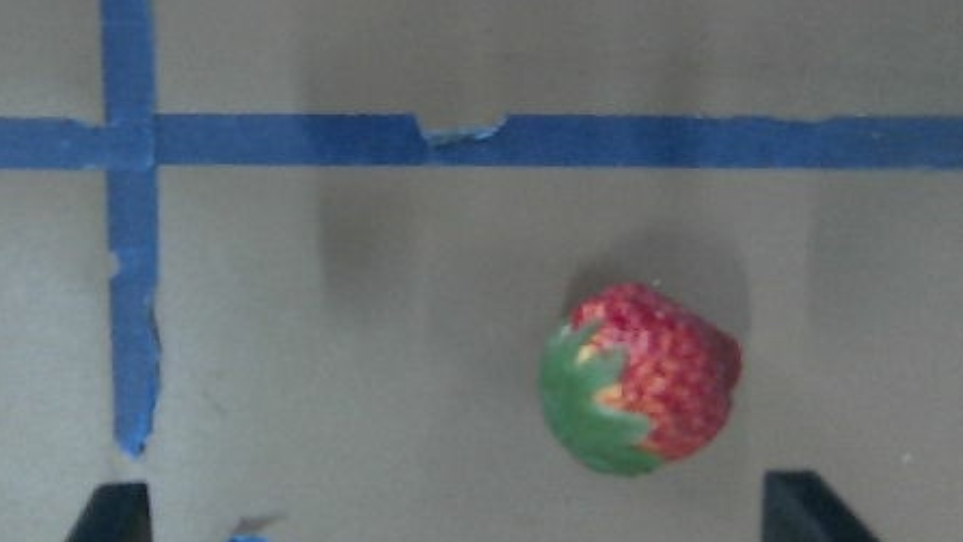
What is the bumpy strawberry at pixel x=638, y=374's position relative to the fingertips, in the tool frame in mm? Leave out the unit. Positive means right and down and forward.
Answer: +31, -18, +7
